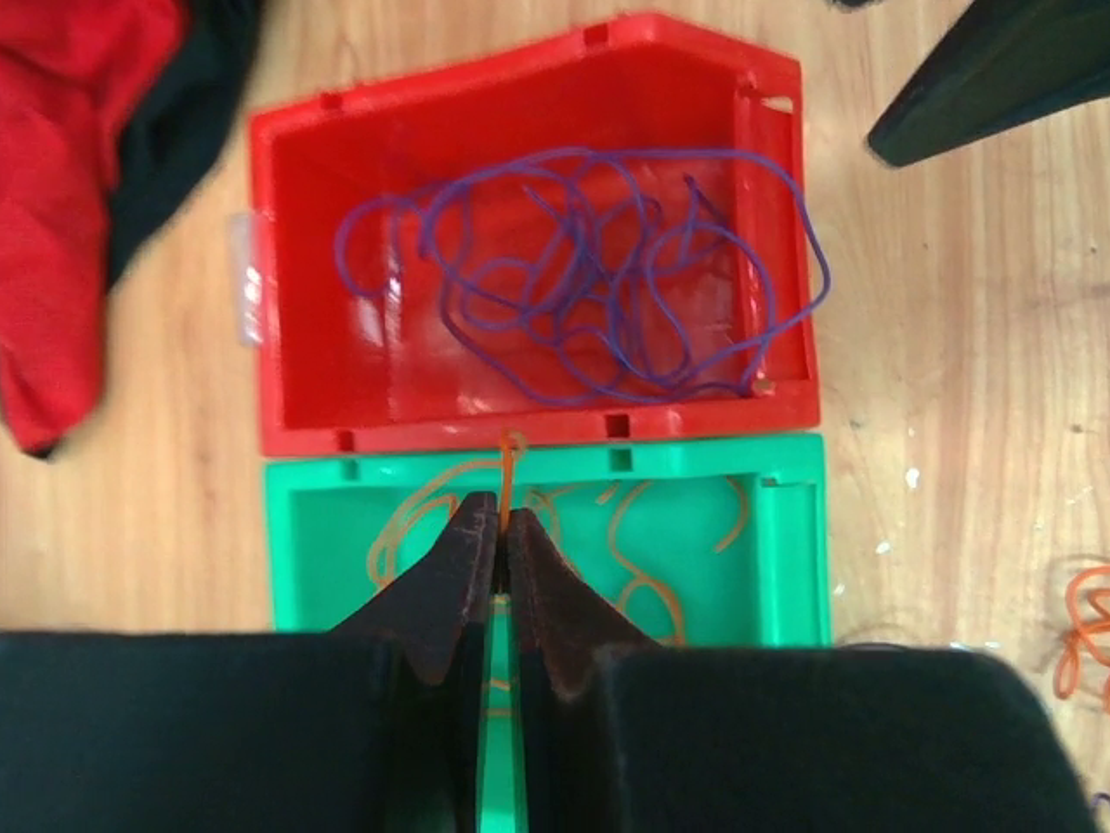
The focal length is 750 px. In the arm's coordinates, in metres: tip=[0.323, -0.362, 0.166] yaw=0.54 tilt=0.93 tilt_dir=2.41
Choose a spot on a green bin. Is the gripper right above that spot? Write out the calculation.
Green bin: pixel (796, 538)
Where the gripper would land: (596, 490)
Error right in the picture ≈ 0.054 m
Error up in the picture ≈ -0.016 m
Picture right, in the arm's axes = (cos(yaw), sin(yaw)) = (cos(0.54), sin(0.54)) = (0.858, 0.514)
Picture up, in the arm's axes = (-sin(yaw), cos(yaw)) = (-0.514, 0.858)
Move = error right × picture right + error up × picture up = 0.054 × (0.858, 0.514) + (-0.016) × (-0.514, 0.858) = (0.055, 0.014) m
Target = tip + move = (0.323, -0.362) + (0.055, 0.014) = (0.378, -0.348) m
Distance to move = √(0.055² + 0.014²) = 0.057 m
Lined up (within 0.02 m)? 0.057 ≥ 0.02, so no
